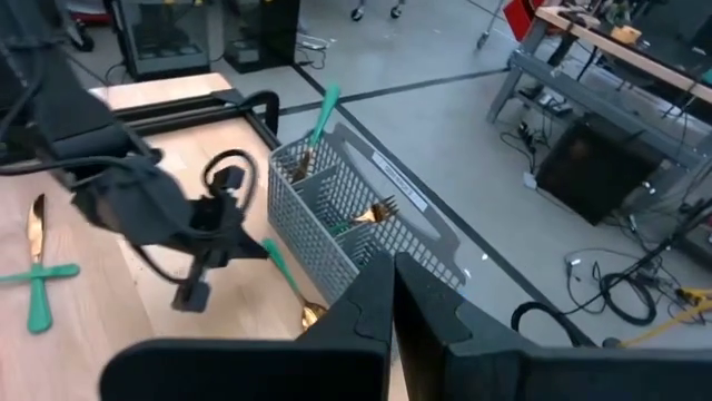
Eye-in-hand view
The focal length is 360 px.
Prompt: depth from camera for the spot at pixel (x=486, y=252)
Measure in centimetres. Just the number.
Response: 183.5

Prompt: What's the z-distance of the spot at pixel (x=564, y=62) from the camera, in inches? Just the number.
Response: 107.1

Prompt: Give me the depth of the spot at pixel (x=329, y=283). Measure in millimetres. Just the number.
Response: 494

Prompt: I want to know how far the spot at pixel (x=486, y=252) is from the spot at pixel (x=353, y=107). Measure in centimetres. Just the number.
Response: 133.4

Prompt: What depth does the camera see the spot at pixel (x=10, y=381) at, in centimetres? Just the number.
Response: 38.5

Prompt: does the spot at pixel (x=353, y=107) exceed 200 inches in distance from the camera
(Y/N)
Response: N

